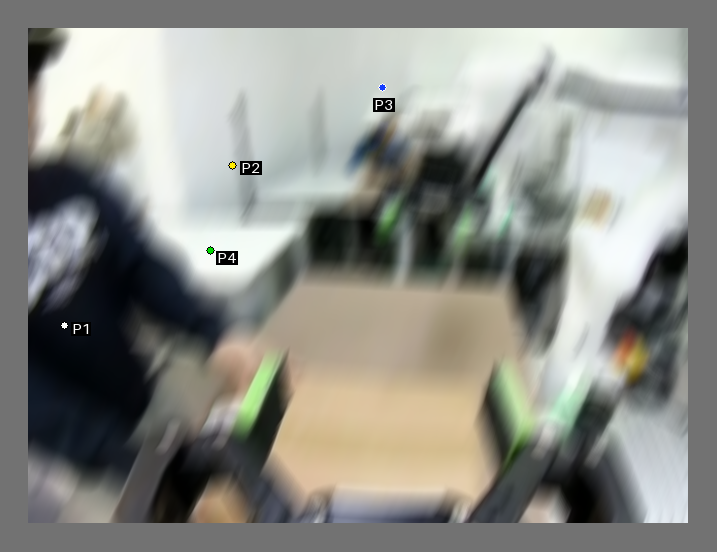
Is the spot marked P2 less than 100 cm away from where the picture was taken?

No

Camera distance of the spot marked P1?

42 cm

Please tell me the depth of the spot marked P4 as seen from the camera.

135 cm

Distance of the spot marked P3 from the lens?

277 cm

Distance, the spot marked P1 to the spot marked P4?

96 cm

